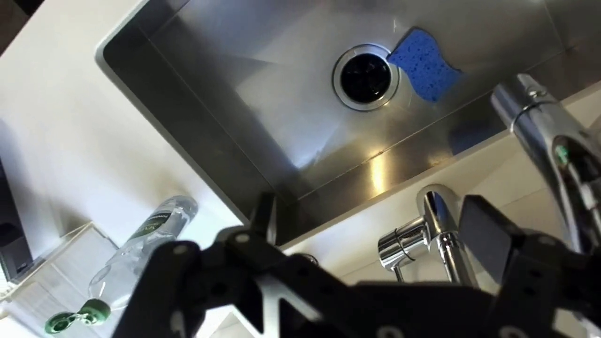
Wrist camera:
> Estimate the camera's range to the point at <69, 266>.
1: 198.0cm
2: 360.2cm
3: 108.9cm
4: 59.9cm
4
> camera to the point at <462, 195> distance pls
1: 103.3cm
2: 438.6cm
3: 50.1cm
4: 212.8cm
3
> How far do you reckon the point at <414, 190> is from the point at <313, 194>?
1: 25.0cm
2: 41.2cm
1
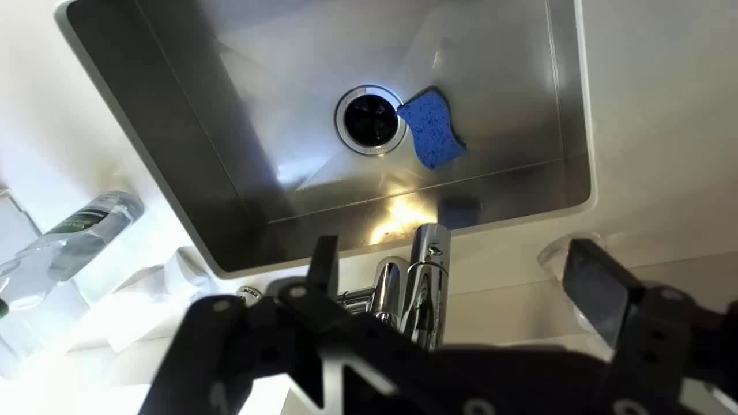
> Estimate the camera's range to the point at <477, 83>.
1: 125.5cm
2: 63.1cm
2
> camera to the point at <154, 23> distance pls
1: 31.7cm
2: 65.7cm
2
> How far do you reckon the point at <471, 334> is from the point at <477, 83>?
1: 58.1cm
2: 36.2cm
2
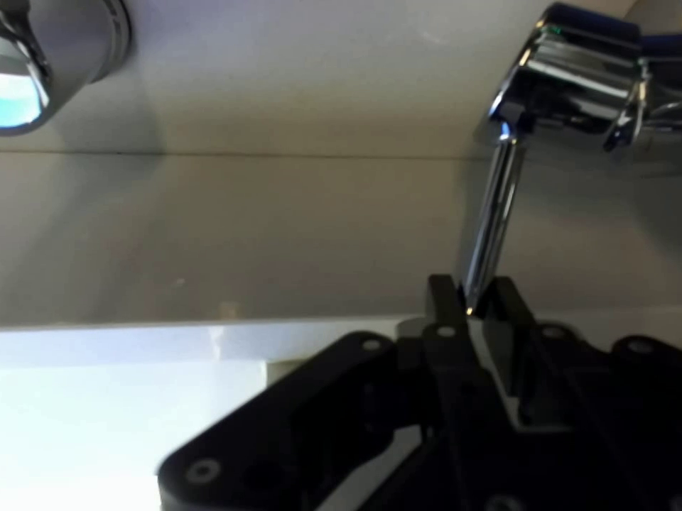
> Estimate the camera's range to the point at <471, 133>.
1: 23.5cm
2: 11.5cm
1
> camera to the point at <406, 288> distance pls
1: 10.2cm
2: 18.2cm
2
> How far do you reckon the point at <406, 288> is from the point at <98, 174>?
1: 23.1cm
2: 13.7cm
2
